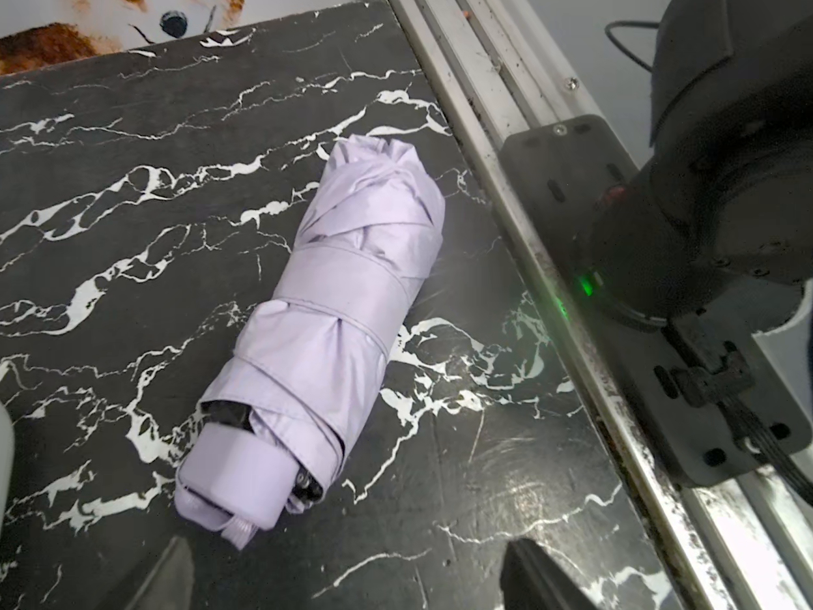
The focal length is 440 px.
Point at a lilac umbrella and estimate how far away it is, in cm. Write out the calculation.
Position in the image: (291, 395)
Edges: (222, 534), (414, 149)
Span in the image = sqrt((414 - 222)^2 + (534 - 149)^2) = 430 px
Real span ≈ 16.2 cm
Depth = focal length * real span / span in the image = 440 * 16.2 / 430 = 16.6 cm
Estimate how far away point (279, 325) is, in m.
0.167
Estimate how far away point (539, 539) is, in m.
0.191
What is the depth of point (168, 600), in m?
0.086
